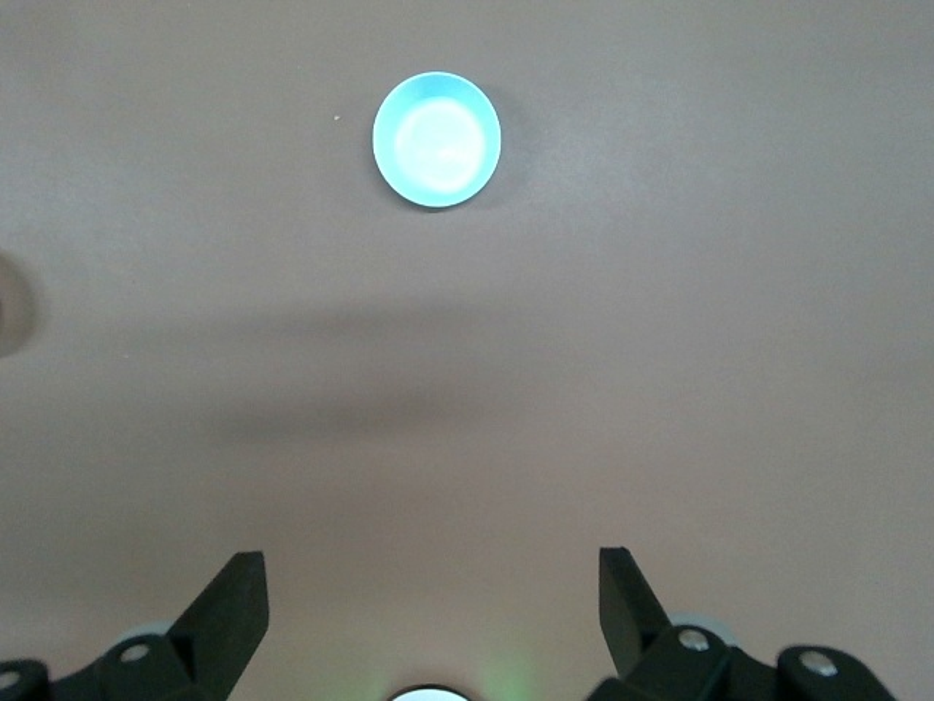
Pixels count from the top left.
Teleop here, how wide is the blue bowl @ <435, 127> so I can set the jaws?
about 12.1 centimeters
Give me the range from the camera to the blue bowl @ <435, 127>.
about 55.9 centimeters
